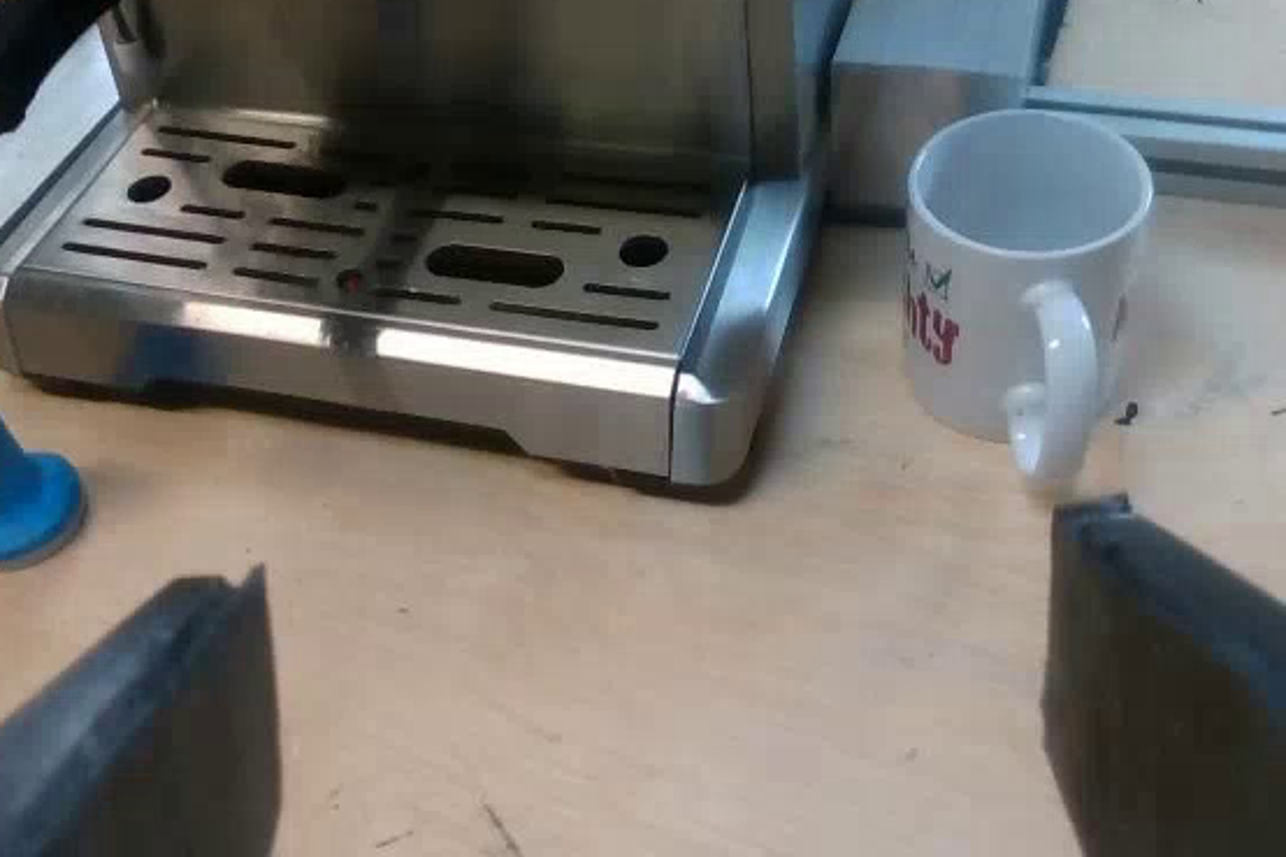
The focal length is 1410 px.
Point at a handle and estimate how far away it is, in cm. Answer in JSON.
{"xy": [1050, 416], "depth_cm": 46.5}
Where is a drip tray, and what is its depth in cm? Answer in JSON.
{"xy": [509, 293], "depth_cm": 53.8}
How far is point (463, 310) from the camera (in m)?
0.534
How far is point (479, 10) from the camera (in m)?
0.566
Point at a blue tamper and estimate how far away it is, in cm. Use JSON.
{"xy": [19, 507], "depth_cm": 53.8}
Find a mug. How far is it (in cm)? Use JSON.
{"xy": [1029, 200], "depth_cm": 53.7}
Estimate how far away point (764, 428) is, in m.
0.550
